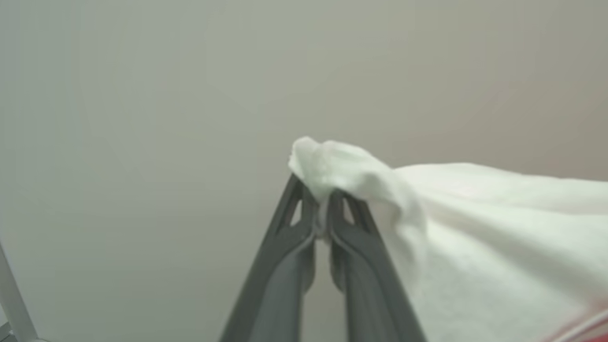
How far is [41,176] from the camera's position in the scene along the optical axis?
0.317 metres

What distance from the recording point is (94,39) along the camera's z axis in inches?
10.20

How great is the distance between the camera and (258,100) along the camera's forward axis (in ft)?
0.922

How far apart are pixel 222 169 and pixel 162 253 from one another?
11.1 cm

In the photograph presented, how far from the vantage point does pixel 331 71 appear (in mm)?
270

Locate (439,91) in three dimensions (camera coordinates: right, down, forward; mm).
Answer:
(99, -58, 278)

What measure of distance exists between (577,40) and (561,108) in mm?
51

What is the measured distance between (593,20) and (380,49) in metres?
0.147

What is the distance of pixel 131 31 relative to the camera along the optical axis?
10.09 inches

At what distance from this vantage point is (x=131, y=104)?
283 millimetres

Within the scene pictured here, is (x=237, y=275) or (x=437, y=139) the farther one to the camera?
(x=237, y=275)

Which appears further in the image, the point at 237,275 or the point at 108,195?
the point at 237,275

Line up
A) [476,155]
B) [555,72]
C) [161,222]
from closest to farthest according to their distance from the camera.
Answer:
[555,72] < [476,155] < [161,222]

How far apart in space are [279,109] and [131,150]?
0.124 m

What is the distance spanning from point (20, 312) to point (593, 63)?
0.576m

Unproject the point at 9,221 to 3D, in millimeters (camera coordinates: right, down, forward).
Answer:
(-266, 46, 343)

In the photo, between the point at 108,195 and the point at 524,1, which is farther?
the point at 108,195

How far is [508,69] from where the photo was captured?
0.269m

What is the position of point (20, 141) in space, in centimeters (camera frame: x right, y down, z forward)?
(-22.6, -2.4, 30.0)

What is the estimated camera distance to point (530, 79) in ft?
0.894

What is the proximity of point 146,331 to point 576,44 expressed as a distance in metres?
0.468

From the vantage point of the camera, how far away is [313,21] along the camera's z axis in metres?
0.253

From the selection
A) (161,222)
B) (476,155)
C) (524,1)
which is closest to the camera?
(524,1)
